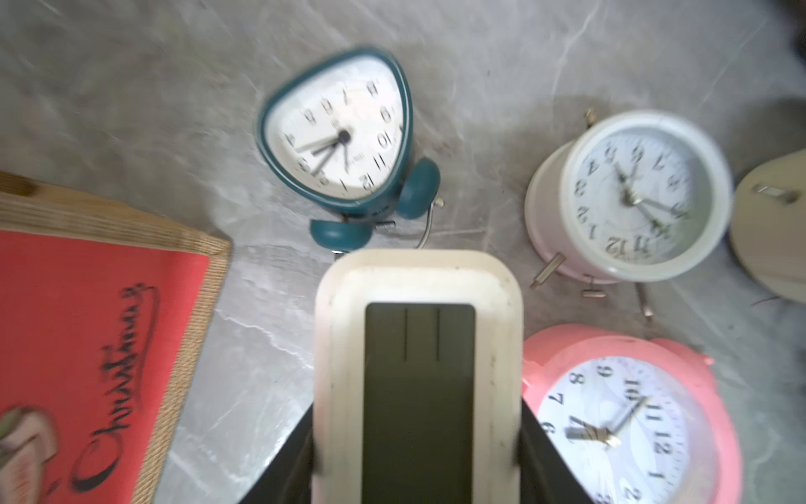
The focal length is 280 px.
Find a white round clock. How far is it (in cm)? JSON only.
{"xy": [628, 196], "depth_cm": 14.9}
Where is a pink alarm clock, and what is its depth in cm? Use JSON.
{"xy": [622, 400], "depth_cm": 15.2}
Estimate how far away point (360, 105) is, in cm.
16.1
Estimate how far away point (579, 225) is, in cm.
14.4
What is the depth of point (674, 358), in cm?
14.0
